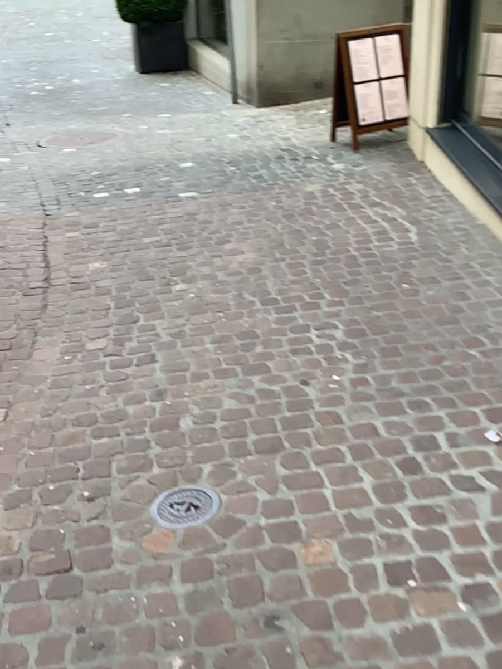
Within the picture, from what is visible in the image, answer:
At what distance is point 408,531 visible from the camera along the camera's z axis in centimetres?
240

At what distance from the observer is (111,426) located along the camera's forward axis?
3.01 m

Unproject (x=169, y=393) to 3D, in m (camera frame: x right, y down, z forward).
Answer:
(-0.29, 0.21, 3.20)

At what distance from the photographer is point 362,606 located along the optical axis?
2.16 meters

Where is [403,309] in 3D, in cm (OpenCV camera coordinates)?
(64, -10, 373)

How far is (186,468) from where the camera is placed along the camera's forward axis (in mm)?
2761

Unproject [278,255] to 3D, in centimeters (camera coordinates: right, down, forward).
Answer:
(14, -40, 446)

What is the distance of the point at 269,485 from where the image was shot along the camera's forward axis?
104 inches

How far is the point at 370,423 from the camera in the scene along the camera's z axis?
9.60ft

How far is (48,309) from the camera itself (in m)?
3.98

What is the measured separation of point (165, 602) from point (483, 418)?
124 centimetres

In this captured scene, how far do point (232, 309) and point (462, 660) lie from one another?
211 centimetres

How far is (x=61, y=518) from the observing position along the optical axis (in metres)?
2.55

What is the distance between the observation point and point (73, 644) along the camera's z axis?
2.10 metres
